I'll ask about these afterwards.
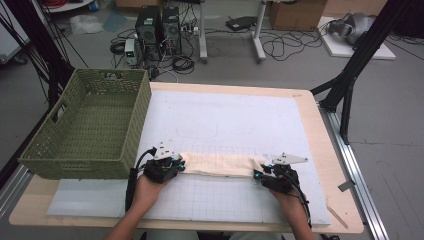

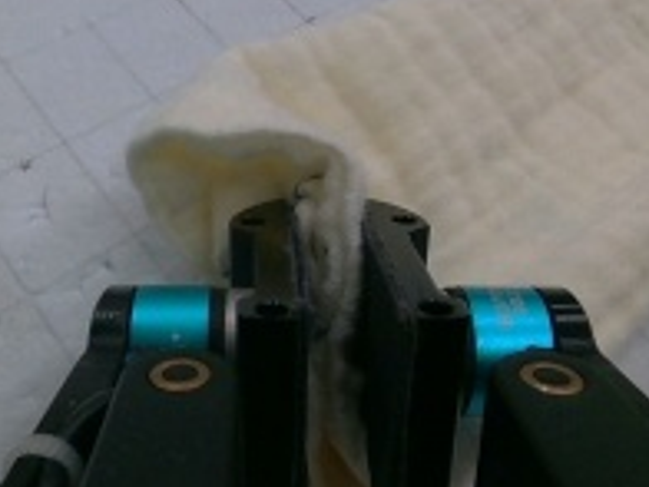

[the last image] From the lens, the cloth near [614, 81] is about 14.2 centimeters away.
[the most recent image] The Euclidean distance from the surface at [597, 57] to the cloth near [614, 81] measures 0.7 centimeters.
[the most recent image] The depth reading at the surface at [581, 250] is 10.9 centimeters.
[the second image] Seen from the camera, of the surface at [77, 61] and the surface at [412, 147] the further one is the surface at [77, 61].
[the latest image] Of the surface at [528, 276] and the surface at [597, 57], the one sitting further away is the surface at [597, 57].
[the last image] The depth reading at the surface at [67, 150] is 12.8 centimeters.
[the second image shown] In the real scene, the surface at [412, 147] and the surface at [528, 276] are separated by 2.8 centimeters, point to point.
